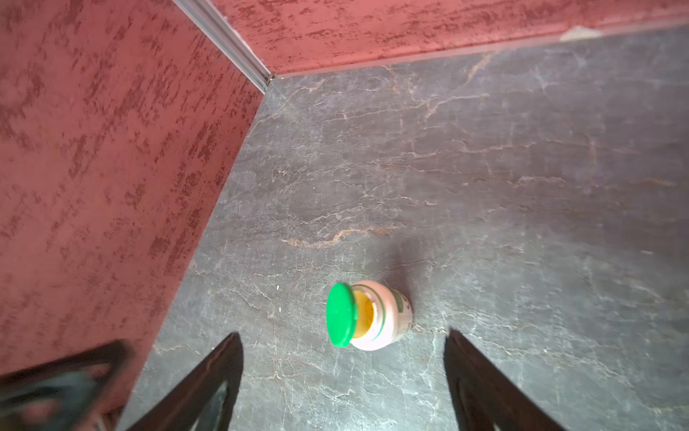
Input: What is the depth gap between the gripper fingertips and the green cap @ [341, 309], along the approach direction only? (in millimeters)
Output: About 61 mm
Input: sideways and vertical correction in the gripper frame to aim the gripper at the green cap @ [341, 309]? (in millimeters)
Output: Right: 2 mm and down: 48 mm
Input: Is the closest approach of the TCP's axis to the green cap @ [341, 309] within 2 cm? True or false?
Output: False
